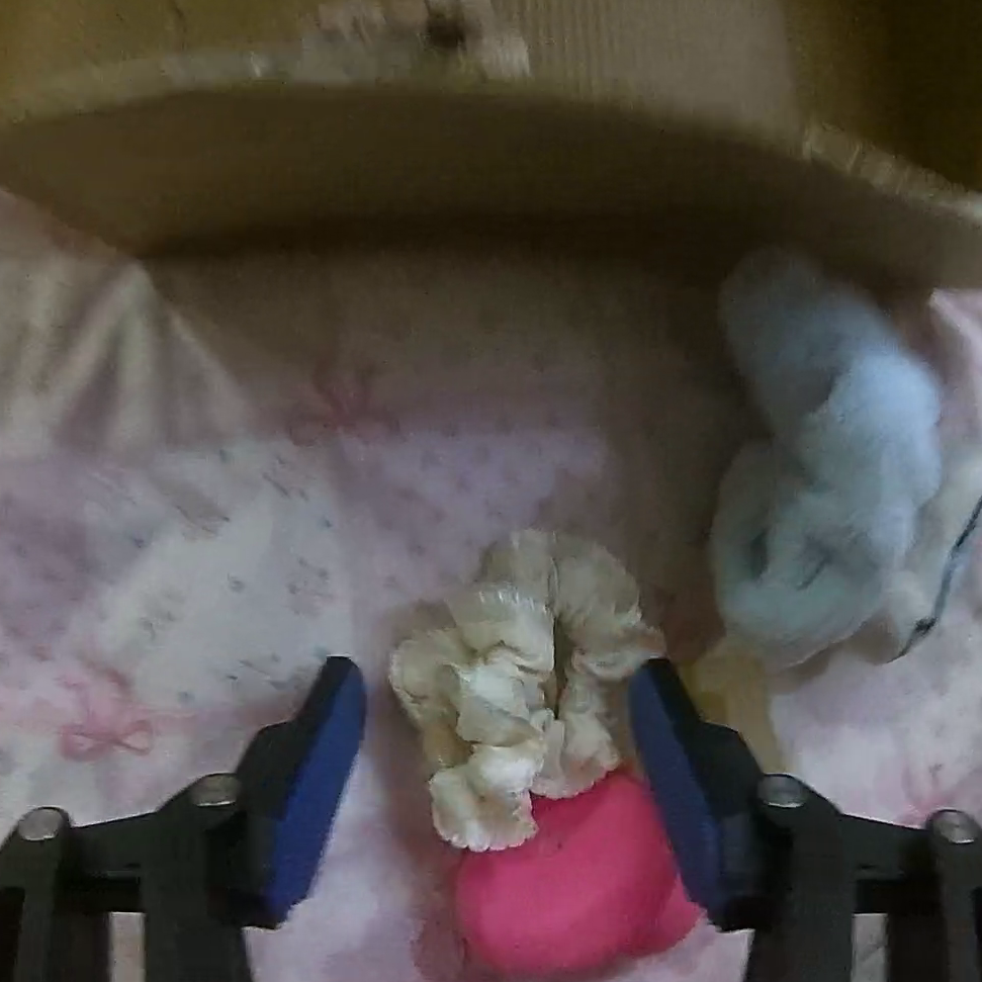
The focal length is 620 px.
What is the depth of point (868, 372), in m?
0.09
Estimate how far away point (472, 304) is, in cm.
14.3
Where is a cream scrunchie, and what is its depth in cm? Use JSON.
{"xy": [507, 696], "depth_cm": 10.5}
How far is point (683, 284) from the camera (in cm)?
15.7
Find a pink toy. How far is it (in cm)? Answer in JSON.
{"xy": [592, 893], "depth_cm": 9.2}
